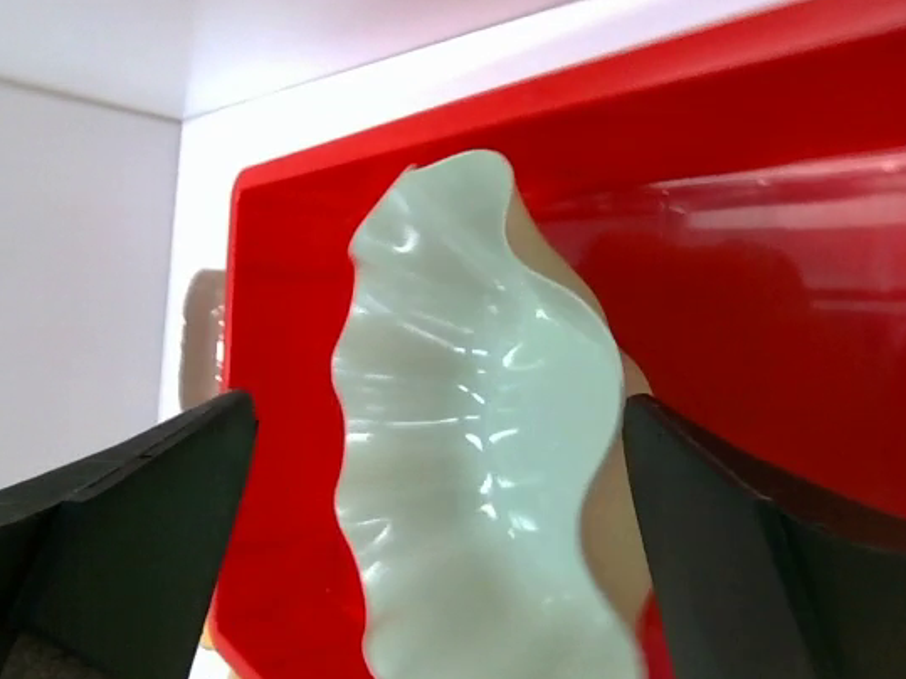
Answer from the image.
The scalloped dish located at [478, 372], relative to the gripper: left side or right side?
right
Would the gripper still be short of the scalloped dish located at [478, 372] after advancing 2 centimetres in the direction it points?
yes
